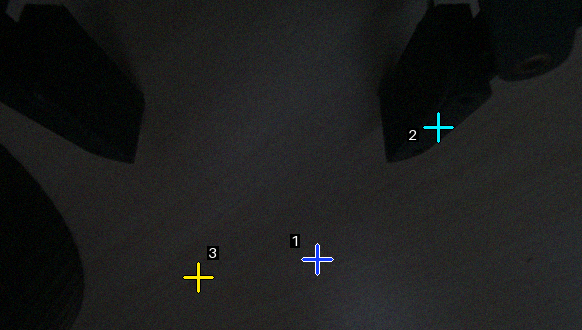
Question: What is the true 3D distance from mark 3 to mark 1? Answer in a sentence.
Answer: The actual distance between mark 3 and mark 1 is close to 6.0 cm.

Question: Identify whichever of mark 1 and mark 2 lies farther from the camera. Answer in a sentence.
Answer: Checking mark 1 against mark 2, the farther from the camera turns out to be mark 1.

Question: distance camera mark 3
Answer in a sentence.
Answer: Seen from the camera, mark 3 lies at a depth of 14.6 cm.

